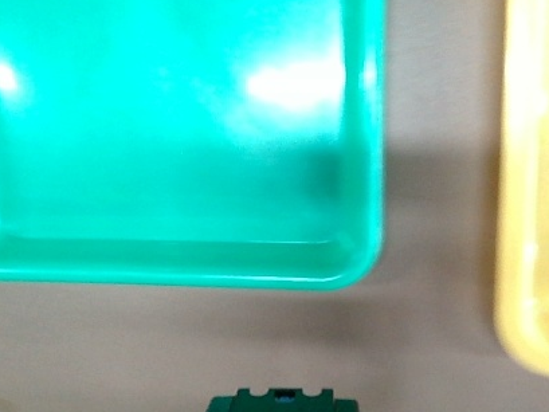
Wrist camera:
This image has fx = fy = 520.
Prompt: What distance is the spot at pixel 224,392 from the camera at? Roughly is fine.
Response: 32 centimeters

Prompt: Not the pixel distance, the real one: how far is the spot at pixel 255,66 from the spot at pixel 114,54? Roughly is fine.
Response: 8 centimeters

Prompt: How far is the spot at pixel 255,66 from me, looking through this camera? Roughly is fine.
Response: 29 centimeters

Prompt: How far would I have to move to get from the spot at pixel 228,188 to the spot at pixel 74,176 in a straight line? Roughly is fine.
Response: 9 centimeters

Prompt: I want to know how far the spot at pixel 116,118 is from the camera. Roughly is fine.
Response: 31 centimeters

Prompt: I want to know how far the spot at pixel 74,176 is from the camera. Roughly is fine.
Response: 32 centimeters

